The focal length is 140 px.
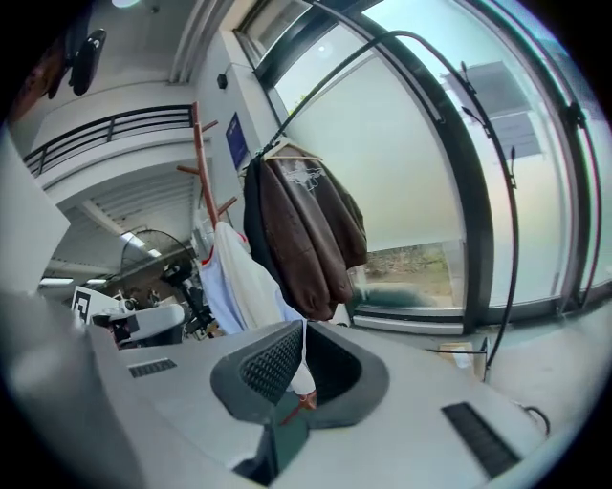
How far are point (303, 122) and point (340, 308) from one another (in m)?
1.582

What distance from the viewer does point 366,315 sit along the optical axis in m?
1.150

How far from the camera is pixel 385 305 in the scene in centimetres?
110.3

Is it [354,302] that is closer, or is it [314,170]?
[314,170]

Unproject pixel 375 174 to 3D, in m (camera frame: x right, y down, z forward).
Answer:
(0.437, -0.458, 0.785)

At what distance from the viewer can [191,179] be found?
2.205 meters

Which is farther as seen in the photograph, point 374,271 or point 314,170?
point 374,271

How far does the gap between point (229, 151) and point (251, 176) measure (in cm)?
102.4

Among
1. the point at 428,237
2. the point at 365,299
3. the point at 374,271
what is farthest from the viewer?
the point at 365,299

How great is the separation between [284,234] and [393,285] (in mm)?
966

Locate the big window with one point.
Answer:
(410, 161)

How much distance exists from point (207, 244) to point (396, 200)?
204.9 centimetres

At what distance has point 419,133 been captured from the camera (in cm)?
52.6

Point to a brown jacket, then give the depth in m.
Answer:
(307, 239), 0.533 m

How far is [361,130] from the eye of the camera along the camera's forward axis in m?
0.723

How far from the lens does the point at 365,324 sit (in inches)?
43.98

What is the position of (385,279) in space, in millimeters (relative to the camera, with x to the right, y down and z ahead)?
(638, 248, 1036)

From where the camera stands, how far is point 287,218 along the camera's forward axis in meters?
0.530

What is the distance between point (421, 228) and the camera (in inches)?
28.10
